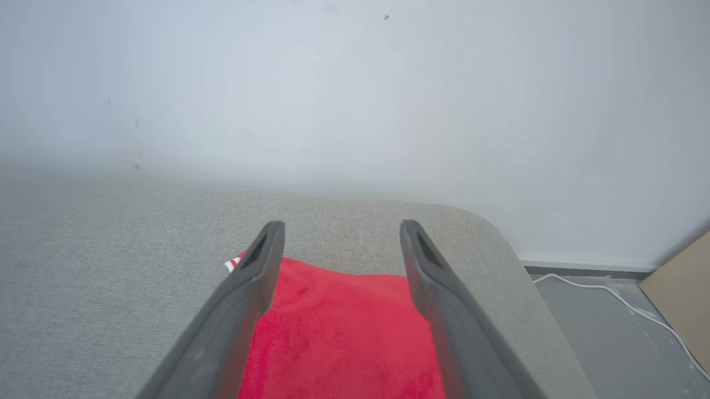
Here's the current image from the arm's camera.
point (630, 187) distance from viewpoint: 550 mm
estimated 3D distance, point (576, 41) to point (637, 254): 599 mm
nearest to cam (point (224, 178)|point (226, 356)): Point (226, 356)
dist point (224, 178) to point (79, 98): 237 mm
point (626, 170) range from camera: 522 mm
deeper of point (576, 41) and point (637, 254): Point (637, 254)
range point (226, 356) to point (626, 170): 703 mm
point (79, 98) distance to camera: 413 mm
